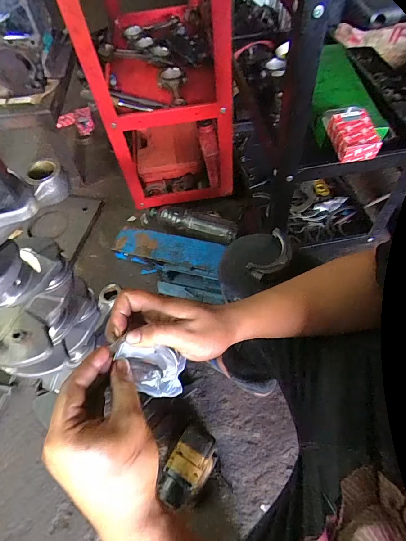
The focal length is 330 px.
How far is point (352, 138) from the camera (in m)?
0.708
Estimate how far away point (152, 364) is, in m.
0.296
